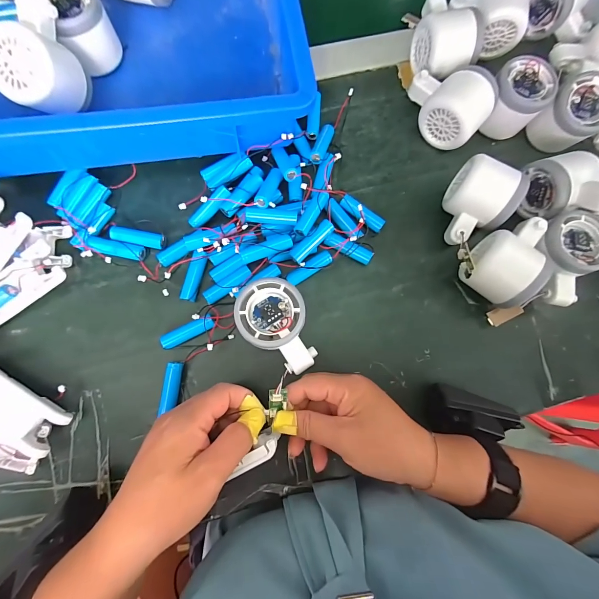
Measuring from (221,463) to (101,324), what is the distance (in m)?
0.182

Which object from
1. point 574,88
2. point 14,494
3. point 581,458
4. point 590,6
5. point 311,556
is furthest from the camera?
point 581,458

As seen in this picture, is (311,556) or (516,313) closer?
(311,556)

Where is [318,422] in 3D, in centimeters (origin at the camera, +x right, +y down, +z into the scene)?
(1.5, 9.6, 24.0)

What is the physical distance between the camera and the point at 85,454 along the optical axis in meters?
0.273

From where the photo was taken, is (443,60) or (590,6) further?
(590,6)

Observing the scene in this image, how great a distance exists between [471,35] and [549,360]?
335 millimetres

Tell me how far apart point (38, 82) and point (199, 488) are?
1.119ft

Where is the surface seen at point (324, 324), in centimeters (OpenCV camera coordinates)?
(2.5, 2.5, 30.8)

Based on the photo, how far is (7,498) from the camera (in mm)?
261

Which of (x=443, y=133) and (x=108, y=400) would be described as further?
(x=443, y=133)

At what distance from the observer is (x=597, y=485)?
0.250 meters

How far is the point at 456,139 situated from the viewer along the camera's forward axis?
12.47 inches

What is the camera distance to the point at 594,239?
0.929 feet

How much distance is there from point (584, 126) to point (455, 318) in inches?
8.96

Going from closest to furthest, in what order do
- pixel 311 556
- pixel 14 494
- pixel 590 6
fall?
pixel 311 556 → pixel 14 494 → pixel 590 6

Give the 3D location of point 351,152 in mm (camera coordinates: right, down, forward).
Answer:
(57, -163, 342)

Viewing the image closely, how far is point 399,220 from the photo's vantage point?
0.328m

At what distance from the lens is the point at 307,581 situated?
0.662 ft

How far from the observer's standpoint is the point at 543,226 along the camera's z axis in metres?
0.281

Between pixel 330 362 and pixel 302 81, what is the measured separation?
249 millimetres

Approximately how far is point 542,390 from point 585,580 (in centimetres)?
16.2

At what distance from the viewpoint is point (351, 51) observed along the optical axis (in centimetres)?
35.6
